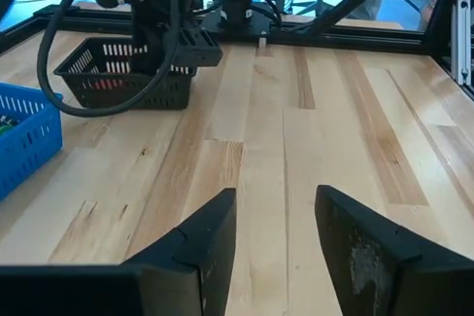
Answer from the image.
Along the gripper's pointing direction, the black basket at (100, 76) lies ahead of the fingertips by 25.0 centimeters.
The black basket is positioned to the gripper's left.
